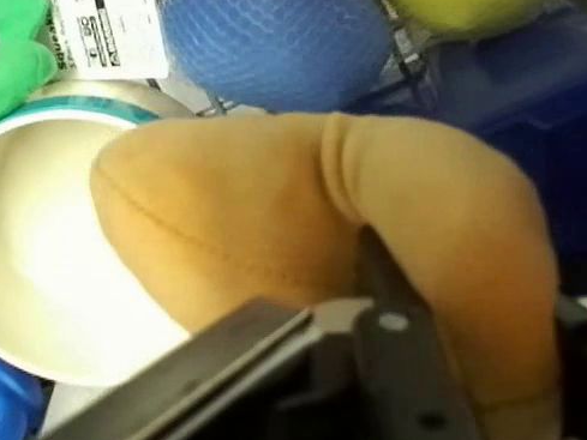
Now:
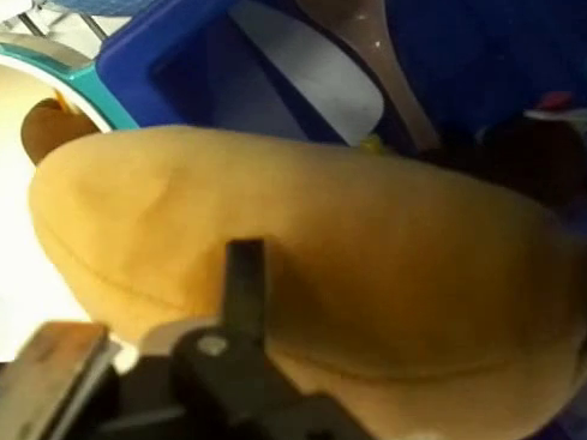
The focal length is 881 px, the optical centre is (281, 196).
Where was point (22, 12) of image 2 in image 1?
[154, 78]
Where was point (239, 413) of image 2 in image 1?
on the gripper
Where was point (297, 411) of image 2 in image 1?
on the gripper
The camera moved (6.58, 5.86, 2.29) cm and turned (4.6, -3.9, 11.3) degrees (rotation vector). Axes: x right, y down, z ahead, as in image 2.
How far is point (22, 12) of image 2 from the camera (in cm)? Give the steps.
Match in image 1: (154, 78)
Lens distortion: small
Corrected for the turn = (154, 78) rotated by (-4.6, 3.9, -11.3) degrees = (202, 170)
Shift in x = 202 - 22 = 180 px
Pixels from centre = 202 - 281 = -79 px
Depth = (focal length × move right - pixels from centre × move ahead) / shift = (881 × 6.58 - (-79) × 2.29) / 180 = (5796.98 - (-180.91)) / 180 = 5977.89 / 180 = 33.2 cm
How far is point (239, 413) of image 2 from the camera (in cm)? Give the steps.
Match in image 1: it moves with the camera, so can't triangulate
Depth ≈ 9.8 cm
